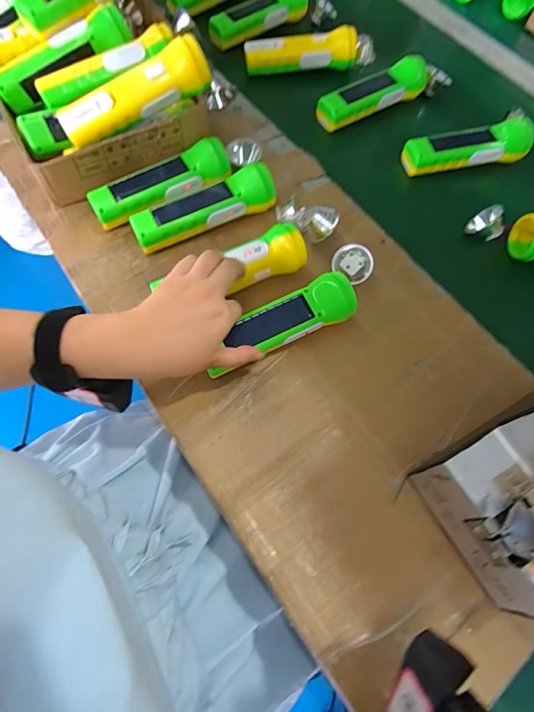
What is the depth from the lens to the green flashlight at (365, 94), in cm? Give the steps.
Edges: (317, 122), (428, 68)
Real size across the line of sight ≈ 17.5 cm
Apparent size = √((428 - 317)² + (122 - 68)²) = 123 px
Focal length ≈ 410 px
Distance = focal length · real size / apparent size = 410 · 17.5 / 123 = 58.3 cm
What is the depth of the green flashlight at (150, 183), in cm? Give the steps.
Edges: (94, 214), (226, 152)
Real size across the line of sight ≈ 17.1 cm
Apparent size = √((226 - 94)² + (214 - 152)²) = 146 px
Distance = focal length · real size / apparent size = 410 · 17.1 / 146 = 48.0 cm
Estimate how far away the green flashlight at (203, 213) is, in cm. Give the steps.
Edges: (135, 237), (273, 182)
Real size across the line of sight ≈ 17.1 cm
Apparent size = √((273 - 135)² + (237 - 182)²) = 149 px
Distance = focal length · real size / apparent size = 410 · 17.1 / 149 = 47.1 cm
